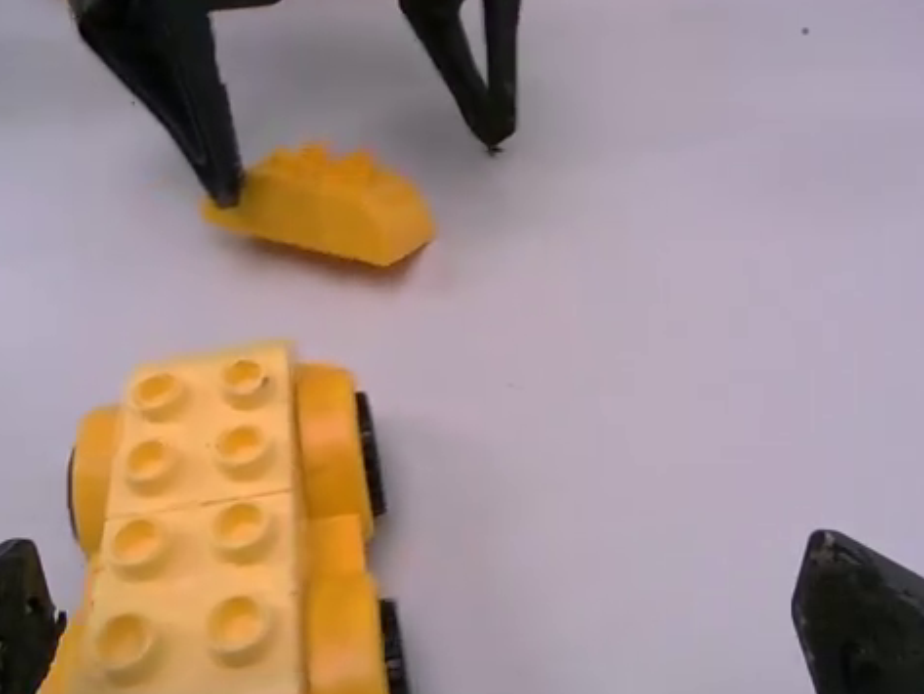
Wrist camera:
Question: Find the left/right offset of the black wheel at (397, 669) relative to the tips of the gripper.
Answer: left 4 mm

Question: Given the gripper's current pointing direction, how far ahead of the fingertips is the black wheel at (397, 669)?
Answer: about 11 mm

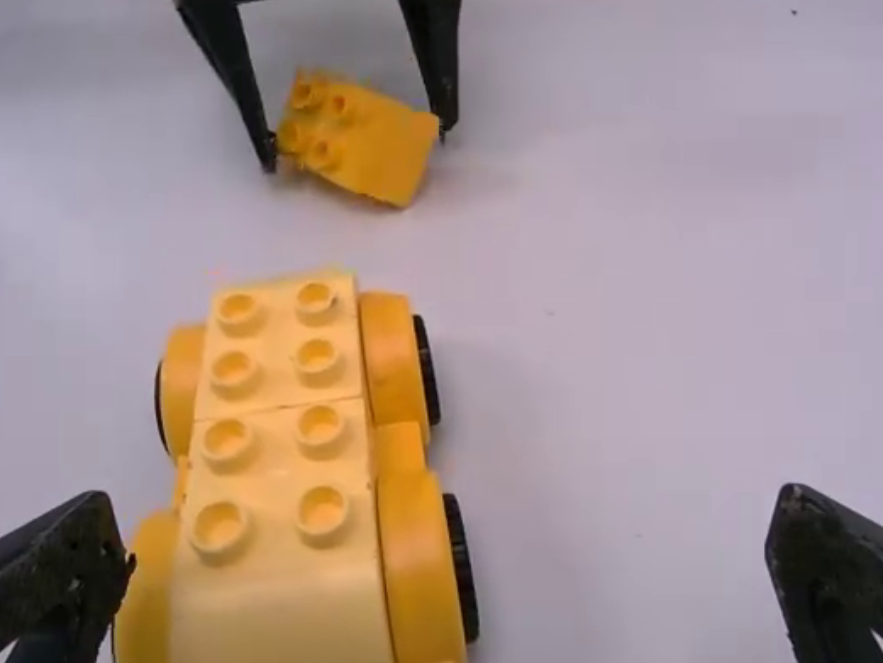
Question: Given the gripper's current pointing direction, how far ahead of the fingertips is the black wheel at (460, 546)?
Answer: about 14 mm

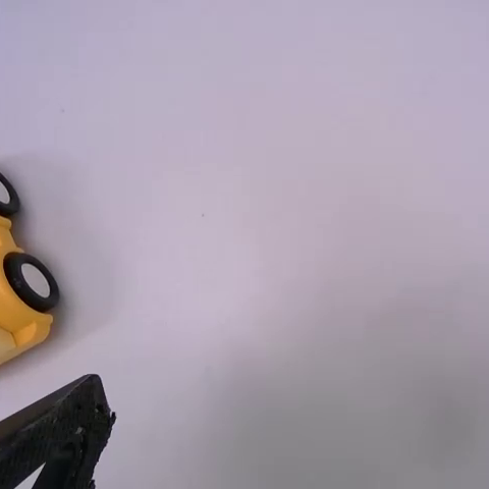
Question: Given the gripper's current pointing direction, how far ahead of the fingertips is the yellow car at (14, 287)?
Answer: about 59 mm

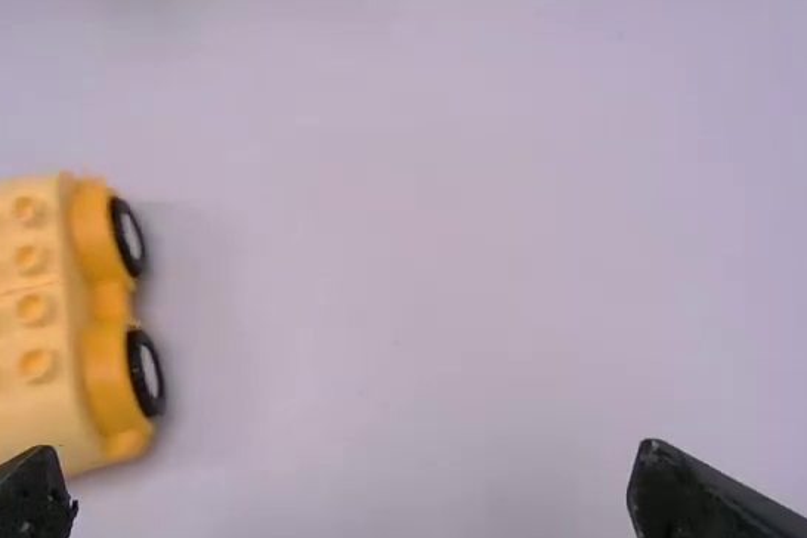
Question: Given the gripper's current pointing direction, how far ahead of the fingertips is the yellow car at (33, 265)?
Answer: about 73 mm

